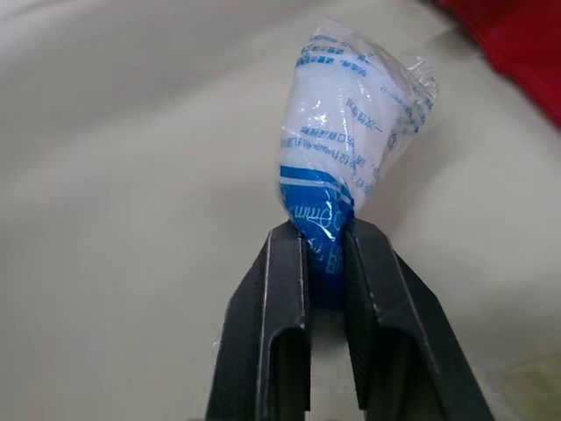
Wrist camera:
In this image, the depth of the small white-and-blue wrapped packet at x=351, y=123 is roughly 90 millimeters.
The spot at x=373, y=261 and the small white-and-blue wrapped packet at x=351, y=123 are 39 millimeters apart.
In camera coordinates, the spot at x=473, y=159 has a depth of 115 millimeters.
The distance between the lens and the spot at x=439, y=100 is 125 millimeters.
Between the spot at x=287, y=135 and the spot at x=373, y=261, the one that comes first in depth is the spot at x=373, y=261.
